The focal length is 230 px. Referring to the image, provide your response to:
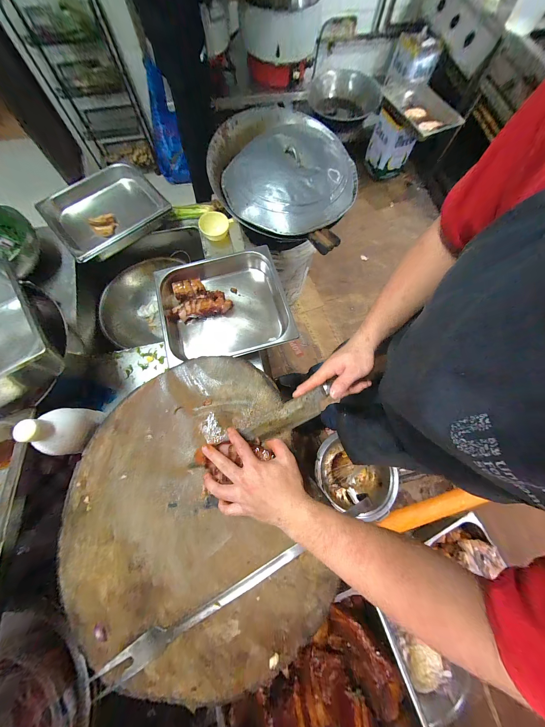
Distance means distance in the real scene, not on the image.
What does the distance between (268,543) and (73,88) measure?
2777mm

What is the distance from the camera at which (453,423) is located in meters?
0.230

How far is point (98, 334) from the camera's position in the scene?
0.747 metres

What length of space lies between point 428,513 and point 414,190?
2473 mm

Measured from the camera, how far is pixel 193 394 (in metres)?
0.430

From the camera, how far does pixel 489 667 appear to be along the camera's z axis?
205 mm

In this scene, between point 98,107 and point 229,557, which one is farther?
point 98,107

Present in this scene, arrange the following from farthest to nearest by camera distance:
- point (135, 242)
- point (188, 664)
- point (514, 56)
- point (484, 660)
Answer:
1. point (514, 56)
2. point (135, 242)
3. point (188, 664)
4. point (484, 660)

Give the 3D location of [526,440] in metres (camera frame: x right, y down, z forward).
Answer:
(0.197, 0.060, 0.178)

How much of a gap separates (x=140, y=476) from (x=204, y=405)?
154 mm

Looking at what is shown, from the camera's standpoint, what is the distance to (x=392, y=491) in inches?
41.66

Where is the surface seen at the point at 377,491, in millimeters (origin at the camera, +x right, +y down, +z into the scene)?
(493, 602, 1079)

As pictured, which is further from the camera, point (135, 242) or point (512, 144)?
point (135, 242)

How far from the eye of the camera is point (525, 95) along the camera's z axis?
149.0 centimetres

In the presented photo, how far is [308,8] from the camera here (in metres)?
1.411

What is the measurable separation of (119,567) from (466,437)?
0.503 meters

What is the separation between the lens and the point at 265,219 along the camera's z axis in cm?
80.9

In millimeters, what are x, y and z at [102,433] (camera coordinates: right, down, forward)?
(-300, 123, 405)

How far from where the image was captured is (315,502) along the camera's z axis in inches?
12.35

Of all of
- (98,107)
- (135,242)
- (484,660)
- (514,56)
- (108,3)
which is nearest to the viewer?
(484,660)

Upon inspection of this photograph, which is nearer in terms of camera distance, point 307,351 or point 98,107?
point 307,351

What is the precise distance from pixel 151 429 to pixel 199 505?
0.154m

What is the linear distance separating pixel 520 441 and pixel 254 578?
0.381 meters
